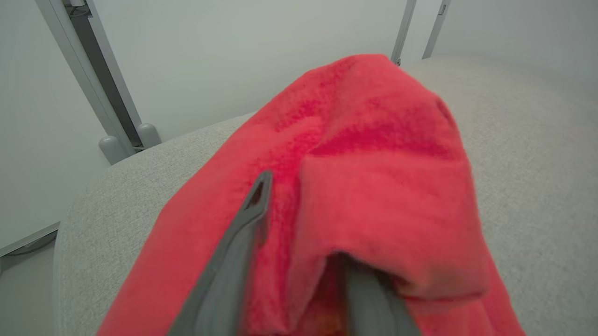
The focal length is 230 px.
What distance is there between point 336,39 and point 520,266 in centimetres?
76.9

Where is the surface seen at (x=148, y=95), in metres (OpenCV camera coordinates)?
(-0.329, -0.157, 0.499)

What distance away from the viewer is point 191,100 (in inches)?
22.33

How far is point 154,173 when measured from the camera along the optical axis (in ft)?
0.862

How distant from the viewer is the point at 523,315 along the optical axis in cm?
14.3

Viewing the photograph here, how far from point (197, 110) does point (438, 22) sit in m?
0.912

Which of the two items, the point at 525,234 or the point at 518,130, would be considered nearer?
the point at 525,234

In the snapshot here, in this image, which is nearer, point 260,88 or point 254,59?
point 254,59

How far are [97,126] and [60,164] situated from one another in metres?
0.110

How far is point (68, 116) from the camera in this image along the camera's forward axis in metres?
0.420

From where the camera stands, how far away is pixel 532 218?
200mm

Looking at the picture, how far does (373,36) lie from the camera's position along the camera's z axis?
2.804 ft

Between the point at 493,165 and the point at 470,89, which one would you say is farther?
the point at 470,89

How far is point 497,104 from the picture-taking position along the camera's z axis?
1.270 feet

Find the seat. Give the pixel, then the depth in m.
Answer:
(537,164), 0.262 m

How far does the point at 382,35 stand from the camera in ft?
2.909

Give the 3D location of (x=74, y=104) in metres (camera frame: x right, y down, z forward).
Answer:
(-0.426, -0.119, 0.418)

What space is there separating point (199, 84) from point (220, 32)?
0.430 feet
